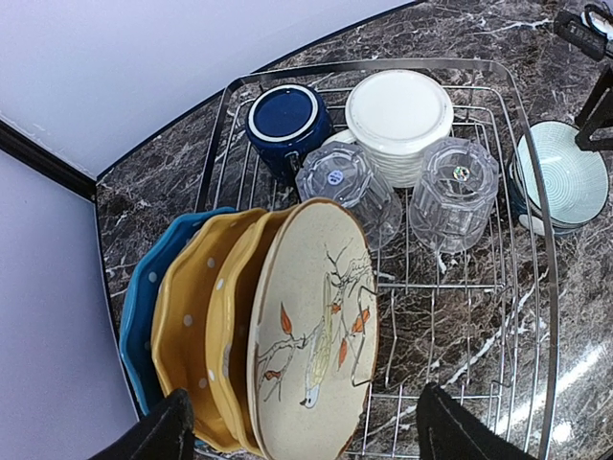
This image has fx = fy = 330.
To line up with the gripper, the white bowl at pixel x=576, y=176 should be shifted sideways, as seen in the image, to the left.
Side of the gripper the dish rack at pixel x=469, y=318 is on (as seen in the image): right
Sliding the dish rack at pixel x=469, y=318 over to the dark blue mug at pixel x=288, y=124 would move it in the image in this vertical direction: up.
In the photo, the dish rack at pixel x=469, y=318 appears, relative to the dark blue mug, more to the right.
Looking at the image, the white bowl at pixel x=576, y=176 is positioned relative to the dish rack at pixel x=469, y=318 in this vertical direction: up.
